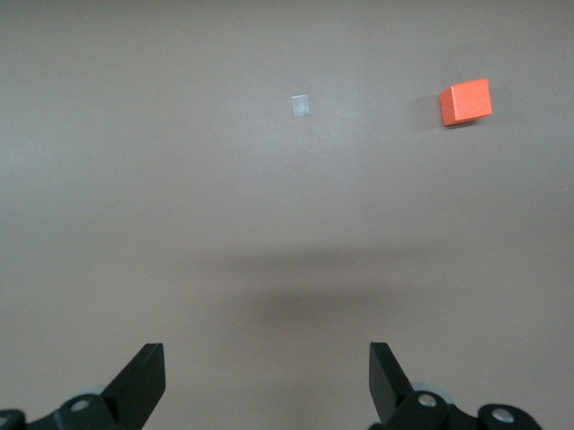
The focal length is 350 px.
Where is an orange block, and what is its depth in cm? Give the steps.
Position in the image: (465, 102)
Endpoints: (462, 82), (469, 120)
Span in the image = sqrt((469 - 462)^2 + (120 - 82)^2) = 39 px
Physical span ≈ 5.3 cm
Depth = focal length * physical span / span in the image = 350 * 5.3 / 39 = 47.6 cm
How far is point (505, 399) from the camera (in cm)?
56.8
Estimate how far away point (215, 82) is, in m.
0.544
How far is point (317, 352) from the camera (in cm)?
58.6
